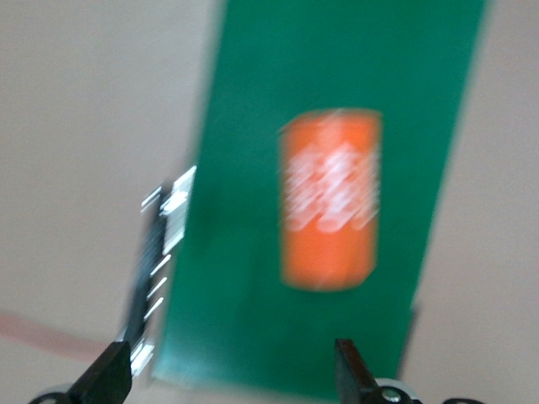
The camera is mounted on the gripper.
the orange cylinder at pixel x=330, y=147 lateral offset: Right 5.1 cm
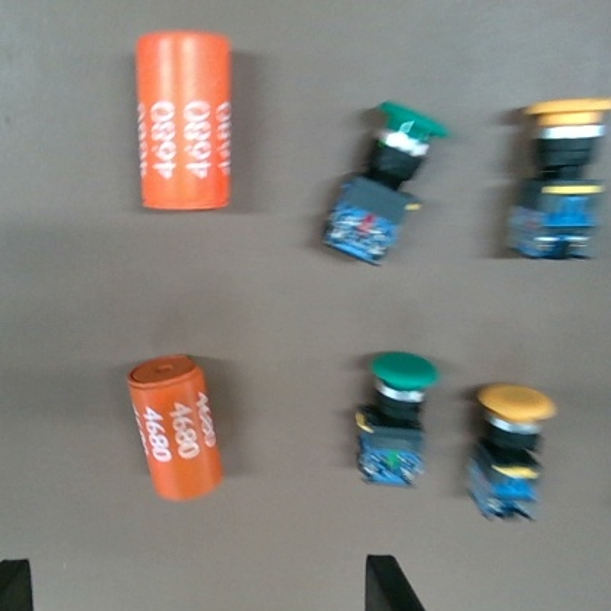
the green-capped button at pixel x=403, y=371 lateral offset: Right 10.7 cm
